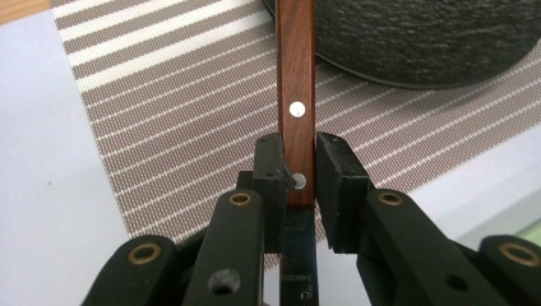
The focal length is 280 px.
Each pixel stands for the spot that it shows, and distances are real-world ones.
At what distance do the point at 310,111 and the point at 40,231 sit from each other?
167 mm

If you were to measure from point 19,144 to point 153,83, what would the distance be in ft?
0.291

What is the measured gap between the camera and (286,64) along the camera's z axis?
0.096m

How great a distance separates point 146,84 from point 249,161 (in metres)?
0.088

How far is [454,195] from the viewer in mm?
168

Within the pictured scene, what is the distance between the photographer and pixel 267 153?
87mm

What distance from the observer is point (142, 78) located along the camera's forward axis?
7.36 inches

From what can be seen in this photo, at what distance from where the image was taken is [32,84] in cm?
18.3

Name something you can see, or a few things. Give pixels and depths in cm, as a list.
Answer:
- riveted handle (295, 96): 9.4 cm
- dark round plate (434, 38): 19.3 cm

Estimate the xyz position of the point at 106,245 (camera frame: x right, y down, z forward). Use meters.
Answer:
(-0.092, 0.052, 0.154)

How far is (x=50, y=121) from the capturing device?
0.576 ft

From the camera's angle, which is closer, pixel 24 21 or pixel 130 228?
pixel 130 228

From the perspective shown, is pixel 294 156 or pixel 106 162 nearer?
pixel 294 156

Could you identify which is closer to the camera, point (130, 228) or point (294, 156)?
point (294, 156)

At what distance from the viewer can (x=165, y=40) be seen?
19.7 cm

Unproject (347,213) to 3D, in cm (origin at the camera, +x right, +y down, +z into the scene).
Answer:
(2.1, 1.7, 7.7)

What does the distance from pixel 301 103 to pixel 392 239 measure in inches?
2.07

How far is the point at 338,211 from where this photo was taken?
77 mm
